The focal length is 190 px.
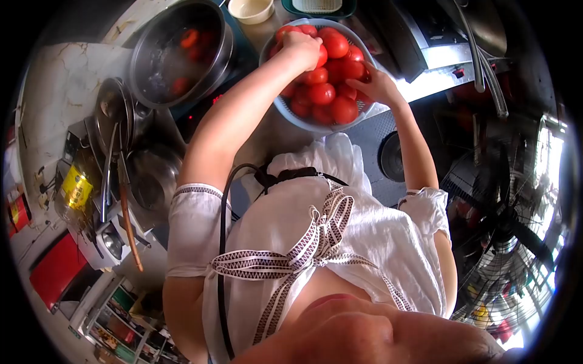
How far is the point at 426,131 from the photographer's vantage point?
1.202 meters

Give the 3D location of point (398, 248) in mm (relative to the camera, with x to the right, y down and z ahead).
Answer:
(127, 75, 182)

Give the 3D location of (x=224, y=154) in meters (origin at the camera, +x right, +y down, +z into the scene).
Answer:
(-0.086, -0.038, 0.232)

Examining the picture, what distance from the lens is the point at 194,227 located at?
17.4cm

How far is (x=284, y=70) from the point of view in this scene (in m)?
0.232

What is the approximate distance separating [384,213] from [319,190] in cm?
9.5

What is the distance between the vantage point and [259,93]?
0.225 m

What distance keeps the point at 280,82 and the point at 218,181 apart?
0.527 feet

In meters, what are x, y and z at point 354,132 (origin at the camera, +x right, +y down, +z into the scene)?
(0.461, -0.365, 1.243)

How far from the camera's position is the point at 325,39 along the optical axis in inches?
12.70

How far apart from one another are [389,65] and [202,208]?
670mm

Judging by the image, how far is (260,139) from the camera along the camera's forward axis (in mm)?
571

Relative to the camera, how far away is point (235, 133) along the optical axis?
9.20 inches

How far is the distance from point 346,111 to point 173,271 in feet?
1.405

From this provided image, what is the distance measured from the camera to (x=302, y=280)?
0.157 metres

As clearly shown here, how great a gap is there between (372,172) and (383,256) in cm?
126.5

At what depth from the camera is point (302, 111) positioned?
1.549ft
